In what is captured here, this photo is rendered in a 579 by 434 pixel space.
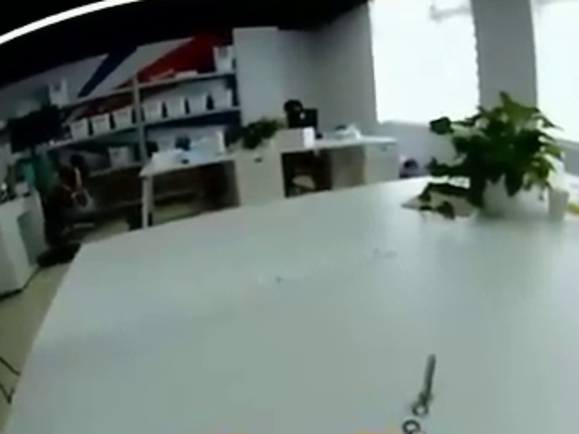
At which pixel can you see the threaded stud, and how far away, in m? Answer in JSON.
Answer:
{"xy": [429, 375], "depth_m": 0.324}

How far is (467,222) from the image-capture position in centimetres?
87.9

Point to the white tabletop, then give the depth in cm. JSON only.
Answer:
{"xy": [291, 289], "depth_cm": 61.8}

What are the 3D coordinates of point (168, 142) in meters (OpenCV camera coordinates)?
(-1.820, -1.171, 5.221)

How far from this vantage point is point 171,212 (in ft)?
14.23

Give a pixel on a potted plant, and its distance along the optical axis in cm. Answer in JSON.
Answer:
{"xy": [499, 149], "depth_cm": 85.4}

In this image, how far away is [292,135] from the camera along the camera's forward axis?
3312 mm

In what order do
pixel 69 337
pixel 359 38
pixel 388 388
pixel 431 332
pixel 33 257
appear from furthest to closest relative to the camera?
pixel 359 38 → pixel 33 257 → pixel 69 337 → pixel 431 332 → pixel 388 388

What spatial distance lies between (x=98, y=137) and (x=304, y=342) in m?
5.46

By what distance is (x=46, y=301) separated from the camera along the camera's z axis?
251.9 centimetres

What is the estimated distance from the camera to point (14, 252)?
2704 millimetres

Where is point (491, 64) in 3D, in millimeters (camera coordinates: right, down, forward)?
(1654, -1365, 2527)

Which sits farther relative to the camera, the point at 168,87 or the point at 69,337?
the point at 168,87

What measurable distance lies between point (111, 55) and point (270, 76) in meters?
2.56

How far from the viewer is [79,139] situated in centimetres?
473.8

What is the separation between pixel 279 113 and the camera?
5643 millimetres

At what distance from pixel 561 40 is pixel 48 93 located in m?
6.23

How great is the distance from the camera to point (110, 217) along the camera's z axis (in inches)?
178.55

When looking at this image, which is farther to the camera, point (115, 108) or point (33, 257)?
point (115, 108)

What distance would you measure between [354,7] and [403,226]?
4.54 metres
